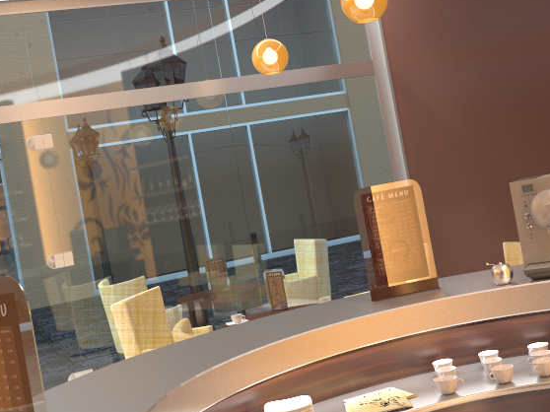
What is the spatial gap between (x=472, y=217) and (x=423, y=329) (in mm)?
4703

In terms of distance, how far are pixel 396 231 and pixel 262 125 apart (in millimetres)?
4929

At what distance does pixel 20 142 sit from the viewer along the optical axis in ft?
24.1

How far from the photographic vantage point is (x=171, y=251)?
772 centimetres

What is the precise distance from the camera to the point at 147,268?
764cm

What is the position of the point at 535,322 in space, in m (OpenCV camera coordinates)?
(0.93, 0.42, 3.12)

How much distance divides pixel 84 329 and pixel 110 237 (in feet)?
2.63

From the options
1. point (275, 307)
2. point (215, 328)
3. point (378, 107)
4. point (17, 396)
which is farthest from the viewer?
point (378, 107)

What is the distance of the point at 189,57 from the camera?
7842mm

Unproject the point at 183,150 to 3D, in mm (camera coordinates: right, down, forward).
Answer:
(-808, -497, 7790)

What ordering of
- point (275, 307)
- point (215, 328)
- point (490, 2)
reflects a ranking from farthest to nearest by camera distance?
point (215, 328)
point (490, 2)
point (275, 307)

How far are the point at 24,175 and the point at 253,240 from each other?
81.5 inches

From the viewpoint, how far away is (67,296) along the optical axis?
24.3ft

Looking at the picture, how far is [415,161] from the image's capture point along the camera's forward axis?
27.1 feet

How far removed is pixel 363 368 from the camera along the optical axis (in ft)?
10.2

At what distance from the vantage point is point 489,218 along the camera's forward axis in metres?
7.25

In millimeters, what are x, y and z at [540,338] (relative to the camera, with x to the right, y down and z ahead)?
(951, 474, 3119)

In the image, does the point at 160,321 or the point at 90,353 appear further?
the point at 90,353

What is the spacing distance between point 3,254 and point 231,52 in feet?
8.71

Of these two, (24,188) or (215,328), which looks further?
(215,328)

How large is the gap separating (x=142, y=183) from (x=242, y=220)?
97 centimetres

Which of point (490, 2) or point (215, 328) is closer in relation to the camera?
point (490, 2)

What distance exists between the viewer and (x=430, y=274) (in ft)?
10.6
